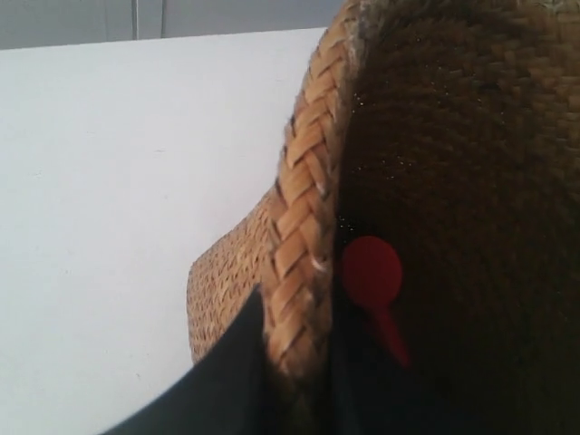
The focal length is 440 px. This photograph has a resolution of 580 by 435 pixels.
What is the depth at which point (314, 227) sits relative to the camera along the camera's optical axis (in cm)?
7.8

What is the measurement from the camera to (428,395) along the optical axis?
0.227 feet

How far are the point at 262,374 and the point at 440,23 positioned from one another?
0.439 feet

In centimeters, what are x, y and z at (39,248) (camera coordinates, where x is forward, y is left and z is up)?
(38.0, 21.0, -4.3)

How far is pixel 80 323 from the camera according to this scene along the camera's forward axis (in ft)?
1.192

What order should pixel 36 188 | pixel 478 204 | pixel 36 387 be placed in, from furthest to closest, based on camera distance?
1. pixel 36 188
2. pixel 36 387
3. pixel 478 204

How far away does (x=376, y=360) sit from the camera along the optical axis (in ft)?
0.261

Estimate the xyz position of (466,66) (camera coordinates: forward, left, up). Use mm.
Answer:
(178, -70, 52)

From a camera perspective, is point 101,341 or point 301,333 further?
point 101,341

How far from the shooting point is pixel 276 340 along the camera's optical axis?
7.5 cm

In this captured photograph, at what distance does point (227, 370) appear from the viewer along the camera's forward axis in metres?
0.077

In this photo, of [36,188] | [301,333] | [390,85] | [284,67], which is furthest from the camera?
[284,67]

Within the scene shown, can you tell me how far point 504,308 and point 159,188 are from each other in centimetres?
32.8

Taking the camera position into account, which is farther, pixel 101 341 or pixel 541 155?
pixel 101 341

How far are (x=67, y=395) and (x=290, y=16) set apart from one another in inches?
19.22

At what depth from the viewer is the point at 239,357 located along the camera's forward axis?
0.264 feet

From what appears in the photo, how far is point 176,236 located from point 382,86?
0.291 metres

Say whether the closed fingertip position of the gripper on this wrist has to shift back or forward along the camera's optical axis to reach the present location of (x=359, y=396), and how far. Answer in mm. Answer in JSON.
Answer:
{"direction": "back", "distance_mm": 51}

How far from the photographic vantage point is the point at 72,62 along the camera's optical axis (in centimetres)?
47.6

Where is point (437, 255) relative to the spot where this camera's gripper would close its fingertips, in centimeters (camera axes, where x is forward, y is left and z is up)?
(10.1, -7.2, 0.3)

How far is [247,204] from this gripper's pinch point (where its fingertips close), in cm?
33.8

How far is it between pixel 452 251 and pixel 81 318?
29.7 cm

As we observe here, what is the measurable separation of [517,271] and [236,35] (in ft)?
1.513

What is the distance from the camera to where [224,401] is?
0.219 ft

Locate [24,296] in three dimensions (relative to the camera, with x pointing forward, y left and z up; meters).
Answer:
(0.361, 0.212, -0.080)

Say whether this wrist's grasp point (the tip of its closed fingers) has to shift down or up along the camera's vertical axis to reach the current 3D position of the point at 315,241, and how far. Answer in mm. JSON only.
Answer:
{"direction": "up", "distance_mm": 24}

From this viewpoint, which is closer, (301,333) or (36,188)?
(301,333)
